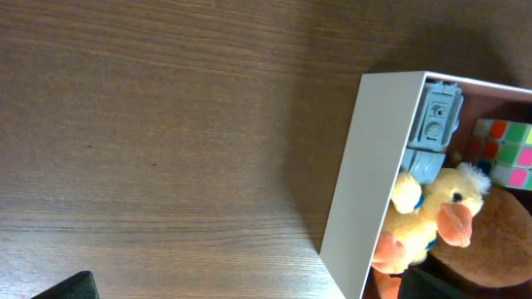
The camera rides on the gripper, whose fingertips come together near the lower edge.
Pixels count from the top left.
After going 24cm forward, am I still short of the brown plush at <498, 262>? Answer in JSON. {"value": false}
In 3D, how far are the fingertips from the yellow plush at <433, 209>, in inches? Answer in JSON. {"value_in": 9}
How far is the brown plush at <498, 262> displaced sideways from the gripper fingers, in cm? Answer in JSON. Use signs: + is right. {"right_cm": 21}
